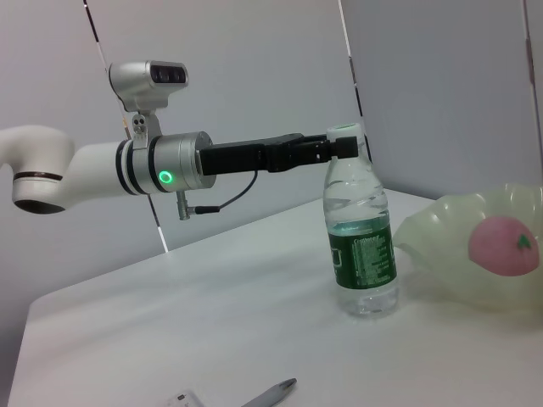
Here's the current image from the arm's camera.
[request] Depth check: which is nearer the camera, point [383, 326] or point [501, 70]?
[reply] Point [383, 326], by the look of it.
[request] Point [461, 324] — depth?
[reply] Point [461, 324] sits about 44.2 cm away.
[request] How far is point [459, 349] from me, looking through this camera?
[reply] Point [459, 349] sits about 40.9 cm away.
